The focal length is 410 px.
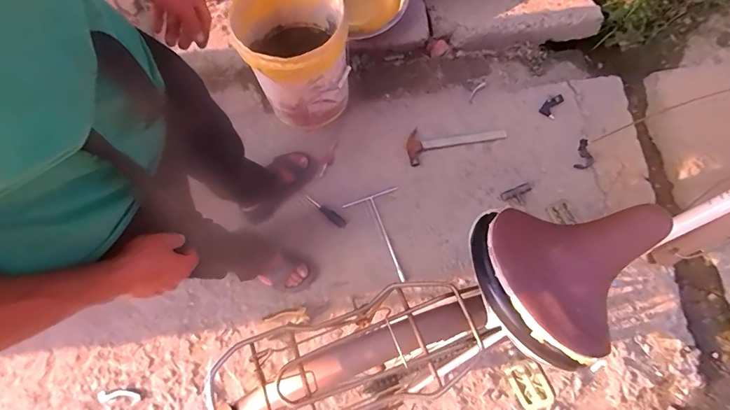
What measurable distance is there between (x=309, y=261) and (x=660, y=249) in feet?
3.058

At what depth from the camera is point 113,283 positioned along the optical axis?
481 millimetres

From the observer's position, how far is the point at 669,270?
1.258 m

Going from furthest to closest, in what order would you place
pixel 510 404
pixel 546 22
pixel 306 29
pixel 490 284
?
pixel 546 22 > pixel 306 29 > pixel 510 404 > pixel 490 284

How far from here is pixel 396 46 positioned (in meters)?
1.555

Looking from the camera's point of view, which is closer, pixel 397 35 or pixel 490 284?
pixel 490 284

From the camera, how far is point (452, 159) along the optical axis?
1359mm

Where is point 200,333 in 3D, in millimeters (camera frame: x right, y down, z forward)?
(-489, 383, 1211)

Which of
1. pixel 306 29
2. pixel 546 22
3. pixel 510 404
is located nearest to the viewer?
pixel 510 404

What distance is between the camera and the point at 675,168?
1397mm

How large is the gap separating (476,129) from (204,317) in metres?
1.056

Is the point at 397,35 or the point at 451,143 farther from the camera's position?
the point at 397,35

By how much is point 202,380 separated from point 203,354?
0.230ft

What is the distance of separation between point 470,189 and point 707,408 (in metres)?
0.914

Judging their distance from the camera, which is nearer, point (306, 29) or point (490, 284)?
point (490, 284)

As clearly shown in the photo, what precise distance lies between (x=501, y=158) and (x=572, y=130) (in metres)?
0.254

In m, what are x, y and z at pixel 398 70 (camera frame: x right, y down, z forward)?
(0.124, -0.504, 1.520)

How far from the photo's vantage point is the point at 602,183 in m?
1.308

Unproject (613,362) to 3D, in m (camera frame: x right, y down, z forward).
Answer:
(0.714, 0.452, 1.169)

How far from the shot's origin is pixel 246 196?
1276 mm

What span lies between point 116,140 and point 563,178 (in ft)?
4.214

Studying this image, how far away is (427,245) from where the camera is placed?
1.275 meters

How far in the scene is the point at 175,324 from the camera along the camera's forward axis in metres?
1.225
